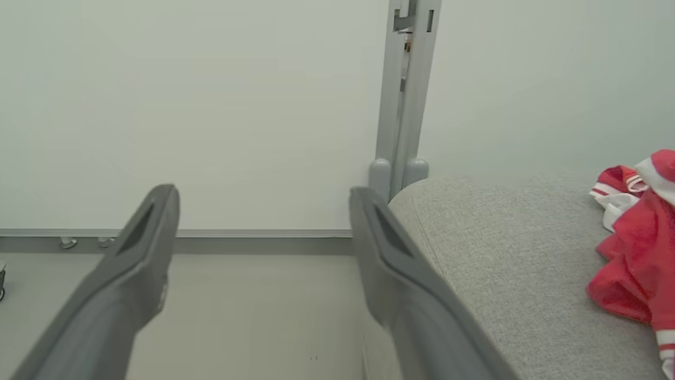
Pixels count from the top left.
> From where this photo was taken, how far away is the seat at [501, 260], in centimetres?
39.7 centimetres
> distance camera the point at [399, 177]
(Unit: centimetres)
83.4 centimetres
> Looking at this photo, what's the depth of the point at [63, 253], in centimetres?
86.4 centimetres
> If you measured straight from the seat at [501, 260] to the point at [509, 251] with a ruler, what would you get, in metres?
0.014 metres
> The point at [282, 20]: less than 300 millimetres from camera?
Nope
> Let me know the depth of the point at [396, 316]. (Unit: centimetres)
8.5 centimetres
